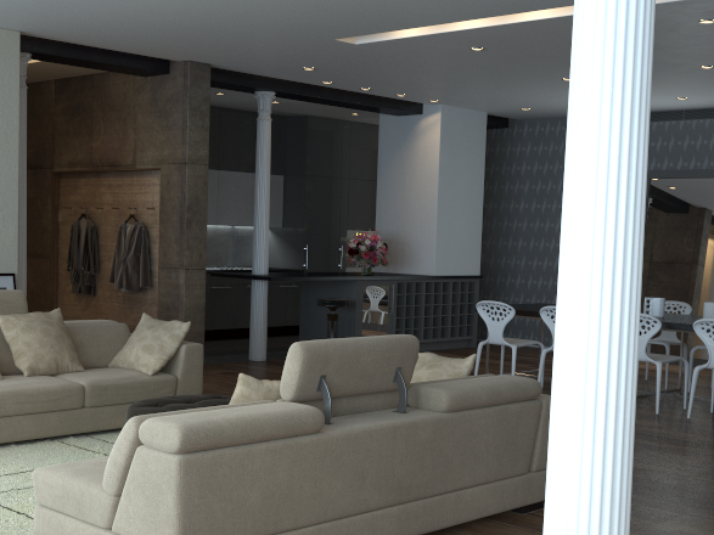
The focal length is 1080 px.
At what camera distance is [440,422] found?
494cm

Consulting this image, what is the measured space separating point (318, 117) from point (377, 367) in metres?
10.2

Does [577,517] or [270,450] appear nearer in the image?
[577,517]

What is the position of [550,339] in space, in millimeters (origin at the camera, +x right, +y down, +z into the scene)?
(2527, 952, 14199)

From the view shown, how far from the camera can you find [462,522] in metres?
5.10

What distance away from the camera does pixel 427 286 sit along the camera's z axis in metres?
13.3

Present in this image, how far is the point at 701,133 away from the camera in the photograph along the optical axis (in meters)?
12.9

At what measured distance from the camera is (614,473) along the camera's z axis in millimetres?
2234

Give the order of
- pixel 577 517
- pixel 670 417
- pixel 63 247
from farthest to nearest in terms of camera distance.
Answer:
pixel 63 247
pixel 670 417
pixel 577 517

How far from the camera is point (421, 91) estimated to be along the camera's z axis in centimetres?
1204

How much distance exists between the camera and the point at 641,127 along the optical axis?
2.23 meters

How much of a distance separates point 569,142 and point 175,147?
8458 mm

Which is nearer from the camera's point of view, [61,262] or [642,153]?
[642,153]

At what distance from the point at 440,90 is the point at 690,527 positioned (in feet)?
23.9

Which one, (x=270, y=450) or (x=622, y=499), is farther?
(x=270, y=450)

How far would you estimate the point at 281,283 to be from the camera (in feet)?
47.4

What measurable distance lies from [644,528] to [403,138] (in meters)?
8.72

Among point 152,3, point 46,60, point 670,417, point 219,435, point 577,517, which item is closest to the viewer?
point 577,517

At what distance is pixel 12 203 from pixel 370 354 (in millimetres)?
5165

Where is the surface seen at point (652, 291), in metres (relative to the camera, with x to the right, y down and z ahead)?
(3.54, 0.29, 13.09)

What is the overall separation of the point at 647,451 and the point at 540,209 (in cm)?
727

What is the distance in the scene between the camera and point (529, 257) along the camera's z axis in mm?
14422

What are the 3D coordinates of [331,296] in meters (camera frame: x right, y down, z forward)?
(-0.30, 0.33, 12.48)
